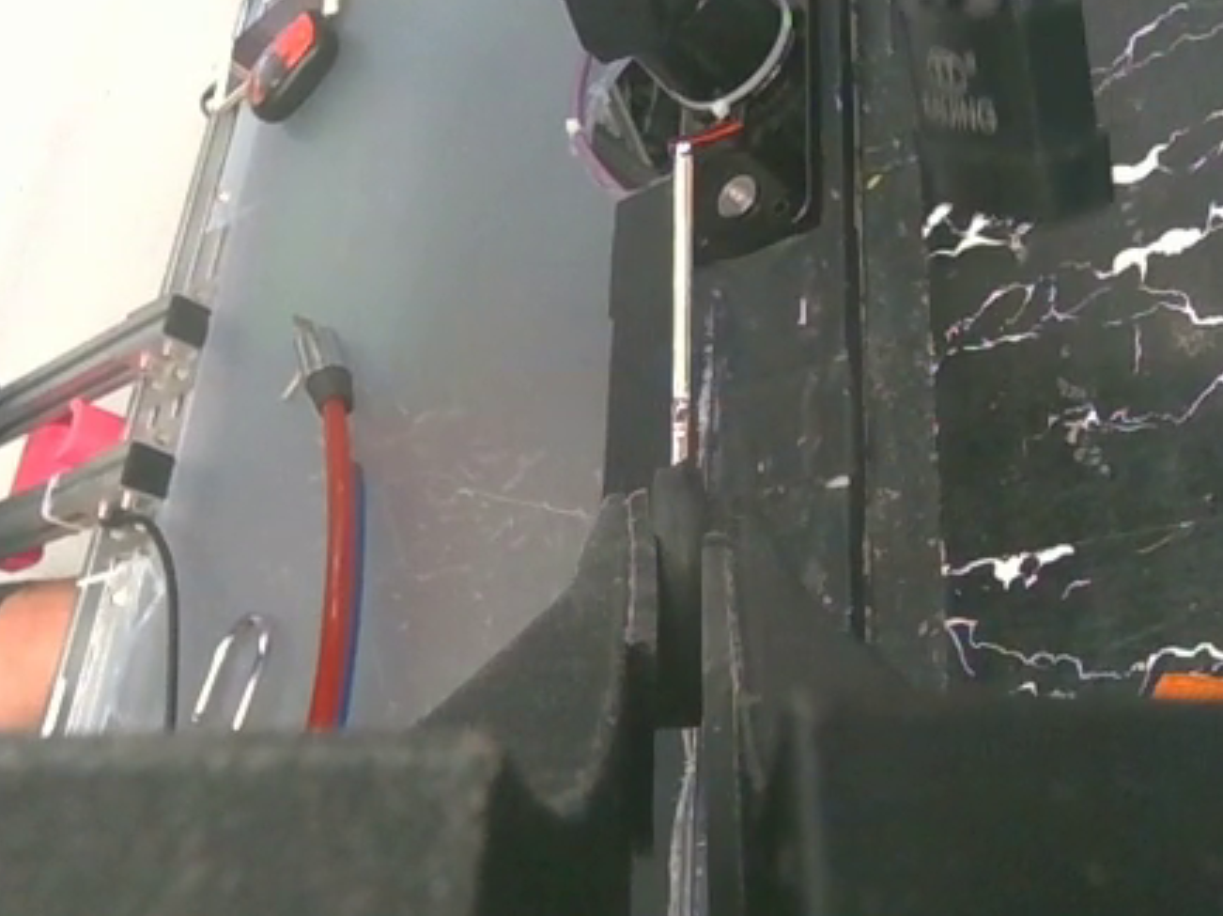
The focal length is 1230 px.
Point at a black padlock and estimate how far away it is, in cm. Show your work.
Pixel: (1015, 145)
Endpoints: (916, 47), (1080, 19)
Span in pixels = sqrt((1080 - 916)**2 + (47 - 19)**2) = 166 px
Real span ~ 3.6 cm
Distance = focal length * real span / span in pixels = 1230 * 3.6 / 166 = 26.7 cm
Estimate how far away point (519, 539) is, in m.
0.535
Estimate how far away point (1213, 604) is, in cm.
34.0
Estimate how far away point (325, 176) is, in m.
0.799
